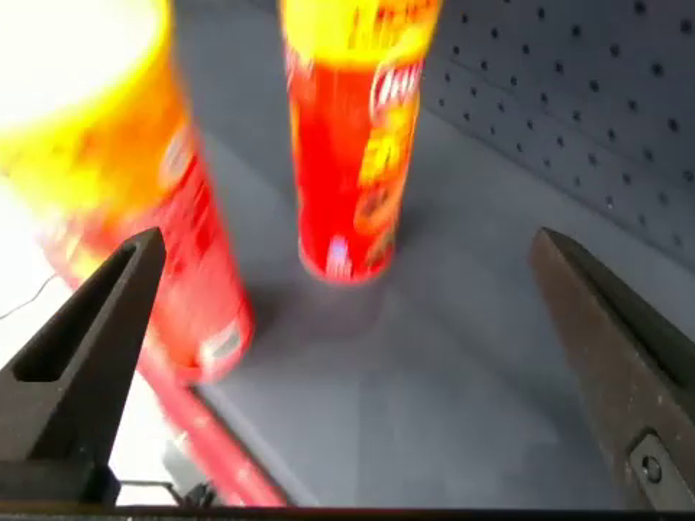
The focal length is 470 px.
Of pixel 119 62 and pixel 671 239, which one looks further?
pixel 671 239

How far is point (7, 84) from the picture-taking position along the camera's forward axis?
100 mm

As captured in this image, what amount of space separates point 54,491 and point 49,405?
1.3 cm

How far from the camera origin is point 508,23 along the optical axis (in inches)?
12.98

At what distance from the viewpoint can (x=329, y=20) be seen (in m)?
0.159

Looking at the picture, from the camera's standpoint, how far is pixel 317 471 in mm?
258

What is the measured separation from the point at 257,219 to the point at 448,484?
0.213 meters

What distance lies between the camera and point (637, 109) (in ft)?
1.014

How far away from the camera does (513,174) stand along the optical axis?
0.388 meters

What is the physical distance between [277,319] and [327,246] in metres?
0.061

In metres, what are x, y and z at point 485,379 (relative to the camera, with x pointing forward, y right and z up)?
(0.294, 0.082, -0.072)

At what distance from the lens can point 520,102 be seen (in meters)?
0.360

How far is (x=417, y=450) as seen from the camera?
10.55 inches

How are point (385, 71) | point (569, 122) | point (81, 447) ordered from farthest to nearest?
point (569, 122)
point (385, 71)
point (81, 447)

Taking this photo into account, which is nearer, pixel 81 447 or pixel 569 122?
pixel 81 447

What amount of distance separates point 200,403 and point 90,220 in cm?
17.8

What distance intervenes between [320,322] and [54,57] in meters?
0.226

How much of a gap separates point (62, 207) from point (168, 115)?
0.037m

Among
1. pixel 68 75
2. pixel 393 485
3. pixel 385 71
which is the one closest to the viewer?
pixel 68 75

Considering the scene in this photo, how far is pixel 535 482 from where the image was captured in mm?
265

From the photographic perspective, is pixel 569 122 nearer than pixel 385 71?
No

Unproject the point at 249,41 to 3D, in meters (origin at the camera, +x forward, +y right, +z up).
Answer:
(0.468, -0.098, 0.219)

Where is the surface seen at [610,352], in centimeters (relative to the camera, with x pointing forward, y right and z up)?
(9.2, 4.8, -1.7)
